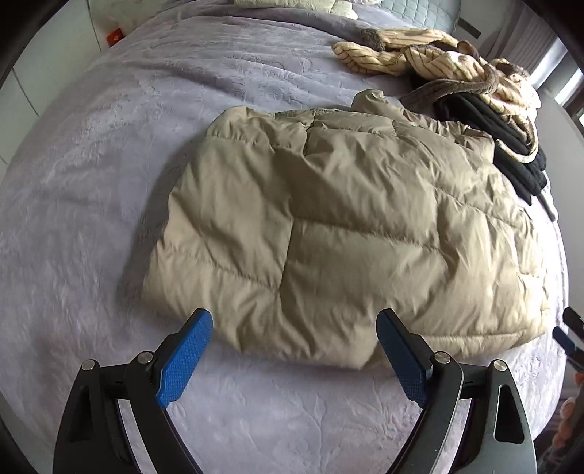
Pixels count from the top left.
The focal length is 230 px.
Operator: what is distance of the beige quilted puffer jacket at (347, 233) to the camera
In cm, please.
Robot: about 15.8 centimeters
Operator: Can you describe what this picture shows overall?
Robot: A shiny olive-beige puffer garment lies spread out on a wrinkled grey cloth. Behind it on the right are some dark folded fabric and a chunky tan knitted item. Two black gripper fingers with blue tips reach in from the bottom of the view.
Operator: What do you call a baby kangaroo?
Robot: A joey
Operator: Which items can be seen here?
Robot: There is a padded olive-beige garment, a dark folded fabric item, a tan chunky knitted item, a grey cloth and a pair of black gripper fingers with blue tips.
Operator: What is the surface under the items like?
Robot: The items lie on a wrinkled grey cloth.
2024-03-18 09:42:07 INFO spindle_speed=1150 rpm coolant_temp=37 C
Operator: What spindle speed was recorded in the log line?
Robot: The recorded spindle speed was 1150 rpm.
